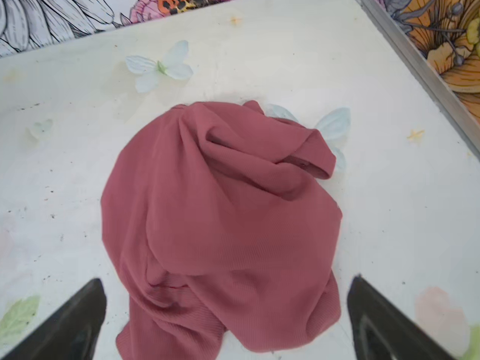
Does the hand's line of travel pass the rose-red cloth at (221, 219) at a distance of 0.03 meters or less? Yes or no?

no

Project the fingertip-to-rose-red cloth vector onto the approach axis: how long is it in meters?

0.100 meters

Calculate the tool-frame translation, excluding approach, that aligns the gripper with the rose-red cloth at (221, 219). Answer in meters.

0.001 meters to the left, then 0.058 meters down

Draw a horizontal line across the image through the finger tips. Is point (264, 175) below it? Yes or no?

no

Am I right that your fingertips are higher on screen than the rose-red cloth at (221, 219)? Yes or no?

no

